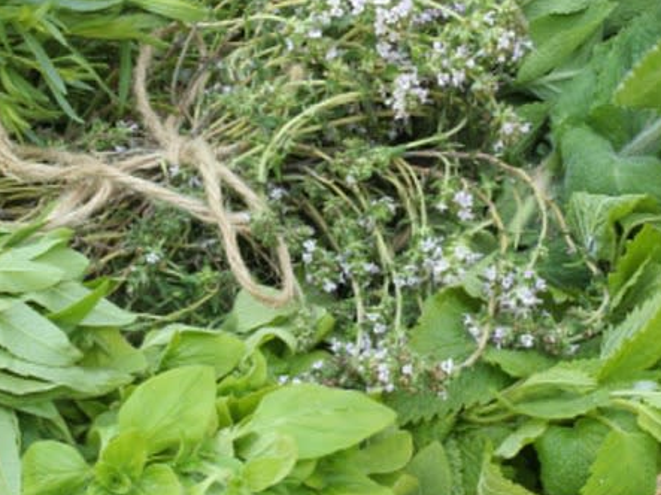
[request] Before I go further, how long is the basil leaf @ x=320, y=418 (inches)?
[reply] I'd put the basil leaf @ x=320, y=418 at 1.8 inches.
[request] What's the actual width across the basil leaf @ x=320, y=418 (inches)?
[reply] Approximately 0.9 inches.
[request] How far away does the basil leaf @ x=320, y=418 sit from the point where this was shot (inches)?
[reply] It's 27.8 inches away.
